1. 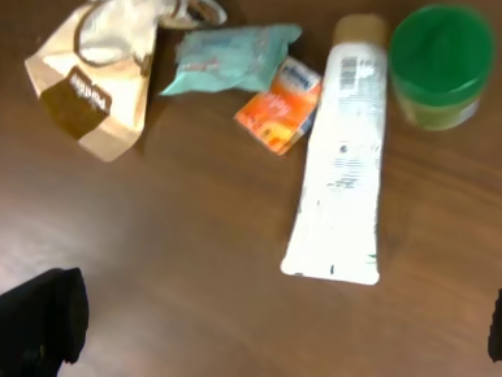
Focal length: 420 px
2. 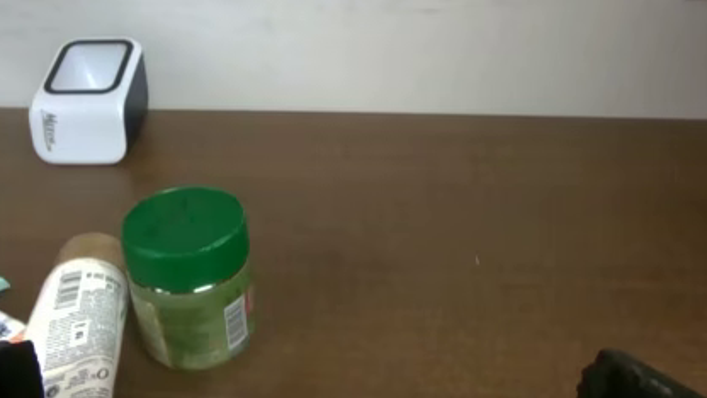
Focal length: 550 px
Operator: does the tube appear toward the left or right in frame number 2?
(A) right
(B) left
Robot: B
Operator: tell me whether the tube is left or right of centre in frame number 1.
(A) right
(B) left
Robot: A
